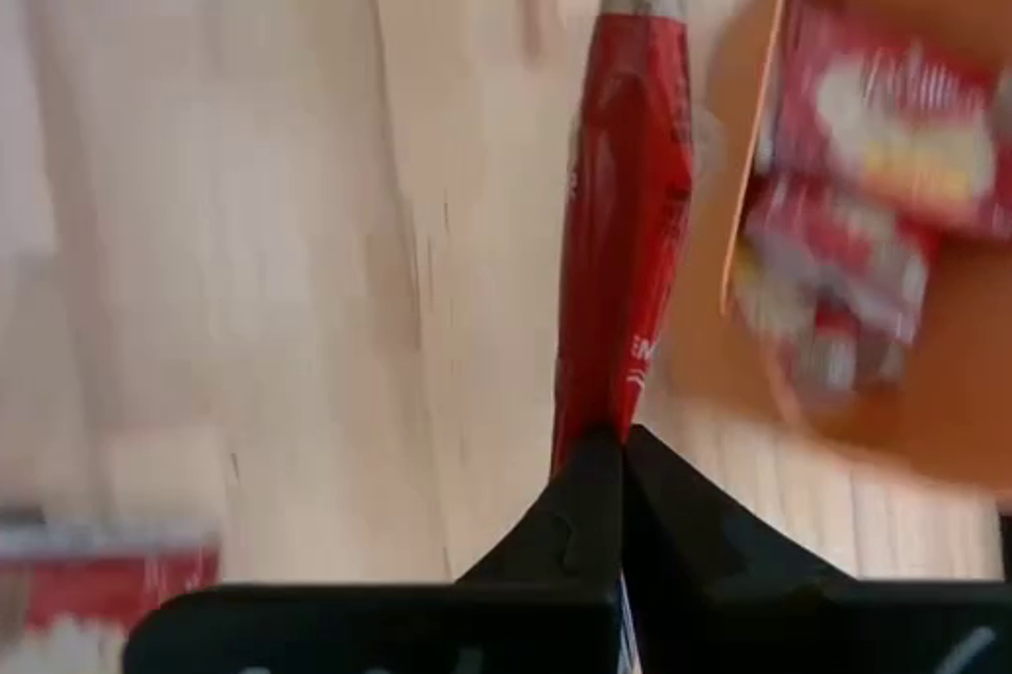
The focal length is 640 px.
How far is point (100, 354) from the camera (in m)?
0.251
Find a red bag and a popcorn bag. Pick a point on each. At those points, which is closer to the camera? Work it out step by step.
Red bag: at (630, 188), depth ≈ 9.7 cm
Popcorn bag: at (51, 589), depth ≈ 22.4 cm
Depths: 9.7 < 22.4
Closer: red bag
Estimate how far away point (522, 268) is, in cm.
32.0
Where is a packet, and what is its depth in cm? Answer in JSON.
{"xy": [911, 122], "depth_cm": 32.4}
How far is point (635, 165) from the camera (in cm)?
9.6
